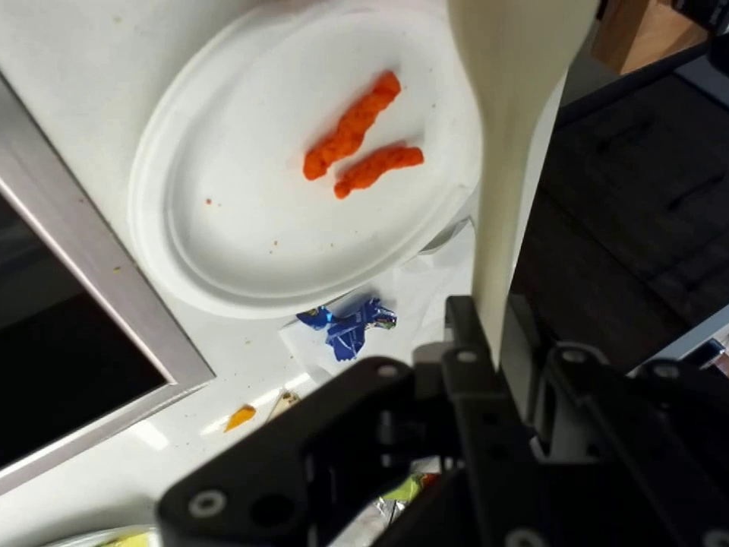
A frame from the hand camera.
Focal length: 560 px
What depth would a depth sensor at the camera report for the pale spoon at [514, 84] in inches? About 5.5in from the camera.
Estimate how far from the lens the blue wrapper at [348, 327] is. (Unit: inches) Approximately 11.2in.
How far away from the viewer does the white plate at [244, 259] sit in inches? Maybe 8.7in.
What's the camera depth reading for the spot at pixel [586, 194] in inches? Maybe 62.7in.
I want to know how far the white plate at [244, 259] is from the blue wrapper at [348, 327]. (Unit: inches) Around 3.2in.
